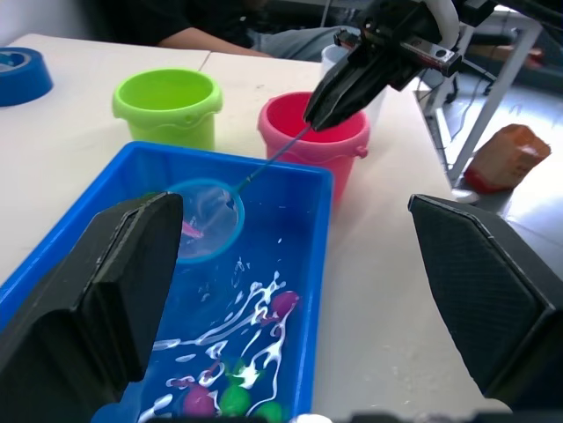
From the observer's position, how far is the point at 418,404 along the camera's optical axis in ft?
0.79

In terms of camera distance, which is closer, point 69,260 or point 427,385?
point 69,260

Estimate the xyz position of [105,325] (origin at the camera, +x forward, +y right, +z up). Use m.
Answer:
(0.060, -0.031, -0.020)

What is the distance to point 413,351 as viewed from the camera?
0.27 metres

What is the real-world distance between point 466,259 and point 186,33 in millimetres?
985

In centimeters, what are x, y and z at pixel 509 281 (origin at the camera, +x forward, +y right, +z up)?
(6.2, 4.1, -1.3)

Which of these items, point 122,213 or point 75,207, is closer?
point 122,213

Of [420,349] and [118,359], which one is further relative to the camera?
[420,349]

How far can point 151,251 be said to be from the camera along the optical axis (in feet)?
0.24

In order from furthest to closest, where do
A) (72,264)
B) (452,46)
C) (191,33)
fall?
(191,33) → (452,46) → (72,264)

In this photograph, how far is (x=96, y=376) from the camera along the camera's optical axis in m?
0.06

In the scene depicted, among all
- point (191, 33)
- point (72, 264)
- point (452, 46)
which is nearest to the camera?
point (72, 264)

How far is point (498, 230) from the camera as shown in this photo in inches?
2.75

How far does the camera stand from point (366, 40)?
236 millimetres

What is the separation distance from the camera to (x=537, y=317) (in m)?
0.06

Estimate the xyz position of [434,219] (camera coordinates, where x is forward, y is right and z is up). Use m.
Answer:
(0.088, 0.039, -0.002)

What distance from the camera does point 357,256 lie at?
33.2 cm

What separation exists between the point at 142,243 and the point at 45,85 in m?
0.66

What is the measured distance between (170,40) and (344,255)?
32.80 inches

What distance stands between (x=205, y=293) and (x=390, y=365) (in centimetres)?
15.5

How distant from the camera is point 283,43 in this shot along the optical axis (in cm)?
99.0
